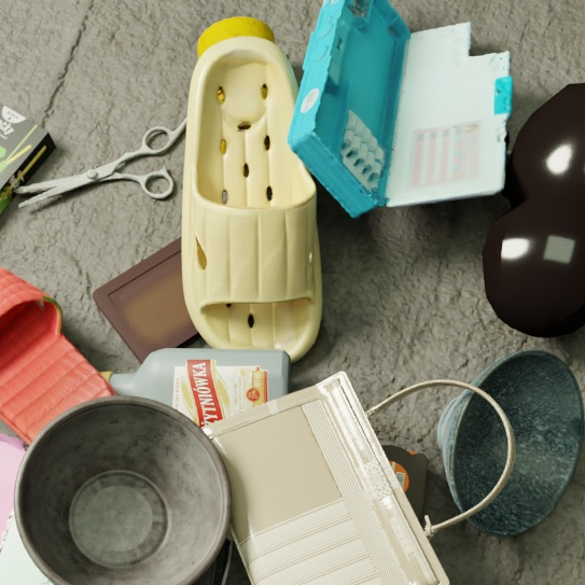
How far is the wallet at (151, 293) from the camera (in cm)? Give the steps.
Edges: (92, 296), (180, 241)
True span across the view ~ 8.8 cm
Span in the image = sqrt((180 - 92)**2 + (296 - 241)**2) = 104 px
Focal length ~ 990 px
Depth = focal length * true span / span in the image = 990 * 8.8 / 104 = 83.8 cm
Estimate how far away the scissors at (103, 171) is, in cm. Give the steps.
Edges: (19, 205), (184, 132)
True span across the view ~ 16.2 cm
Span in the image = sqrt((184 - 19)**2 + (205 - 132)**2) = 180 px
Depth = focal length * true span / span in the image = 990 * 16.2 / 180 = 89.1 cm
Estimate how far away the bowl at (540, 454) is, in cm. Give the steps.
Edges: (514, 353), (514, 536)
True span across the view ~ 13.3 cm
Span in the image = 536 - 353 = 183 px
Depth = focal length * true span / span in the image = 990 * 13.3 / 183 = 72.0 cm
